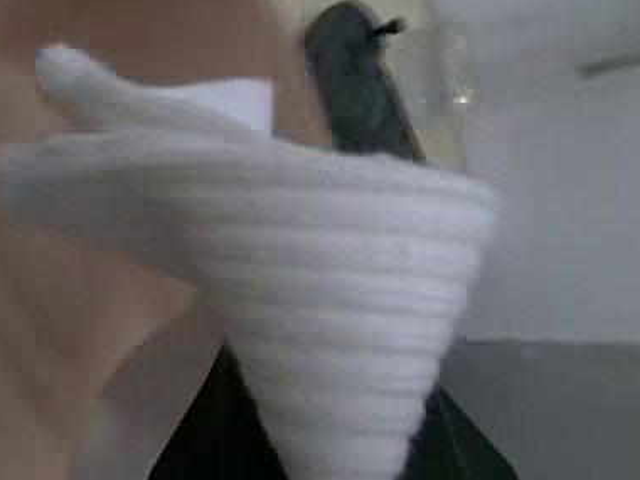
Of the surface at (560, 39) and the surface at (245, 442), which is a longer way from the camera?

surface at (560, 39)

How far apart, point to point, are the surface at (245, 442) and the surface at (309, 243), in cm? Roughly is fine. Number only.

2

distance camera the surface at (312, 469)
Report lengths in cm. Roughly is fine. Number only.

6

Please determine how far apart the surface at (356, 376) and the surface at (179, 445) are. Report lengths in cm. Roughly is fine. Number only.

2

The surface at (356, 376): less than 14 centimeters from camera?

yep

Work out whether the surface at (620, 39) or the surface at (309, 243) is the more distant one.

surface at (620, 39)

